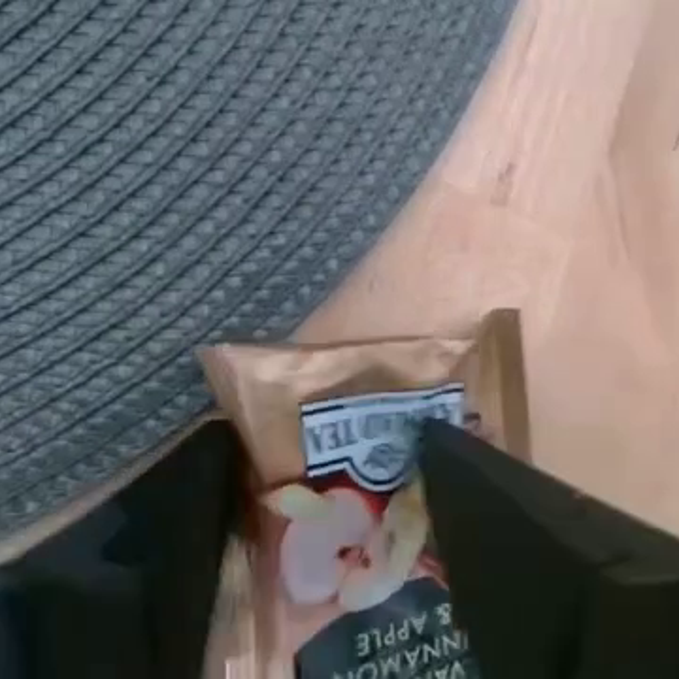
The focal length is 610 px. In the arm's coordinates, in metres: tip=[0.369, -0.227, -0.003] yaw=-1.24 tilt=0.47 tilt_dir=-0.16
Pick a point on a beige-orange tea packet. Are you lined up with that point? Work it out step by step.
Beige-orange tea packet: pixel (336, 572)
Spot straight below the gripper: (329, 451)
Gap right in the image ≈ -0.003 m
Gap up in the image ≈ -0.017 m
Image right, in the arm's axes = (cos(yaw), sin(yaw)) = (cos(-1.24), sin(-1.24)) = (0.325, -0.946)
Image up, in the arm's axes = (-sin(yaw), cos(yaw)) = (0.946, 0.325)
Move = gap right × image right + gap up × image up = -0.003 × (0.325, -0.946) + (-0.017) × (0.946, 0.325) = (-0.017, -0.003) m
Goal = tip + move = (0.369, -0.227) + (-0.017, -0.003) = (0.352, -0.230) m
Length of the move = √((-0.017)² + (-0.003)²) = 0.017 m
Lined up (within 0.02 m)? 0.017 < 0.02, so yes
